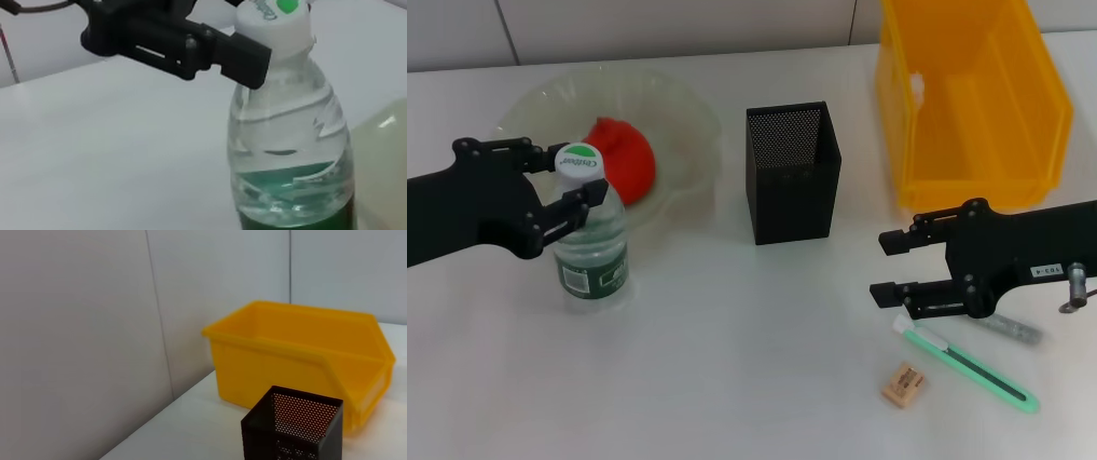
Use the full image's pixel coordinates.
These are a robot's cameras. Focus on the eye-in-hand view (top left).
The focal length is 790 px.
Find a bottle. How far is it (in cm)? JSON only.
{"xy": [292, 204], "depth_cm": 37.6}
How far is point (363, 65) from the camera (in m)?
0.741
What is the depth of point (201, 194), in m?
0.578
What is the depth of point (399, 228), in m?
0.484
